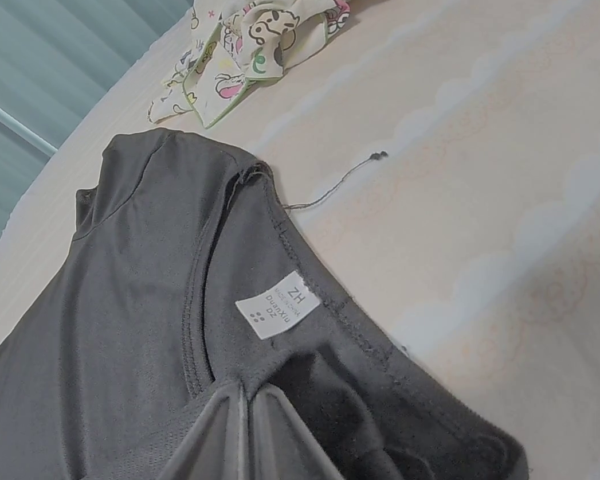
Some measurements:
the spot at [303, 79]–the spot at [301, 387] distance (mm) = 209
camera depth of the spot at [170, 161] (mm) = 236
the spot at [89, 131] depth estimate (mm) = 662
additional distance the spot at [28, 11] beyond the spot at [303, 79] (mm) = 537
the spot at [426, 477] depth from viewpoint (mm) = 72
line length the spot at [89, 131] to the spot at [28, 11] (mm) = 947
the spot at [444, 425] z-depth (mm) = 77
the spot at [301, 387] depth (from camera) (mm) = 99
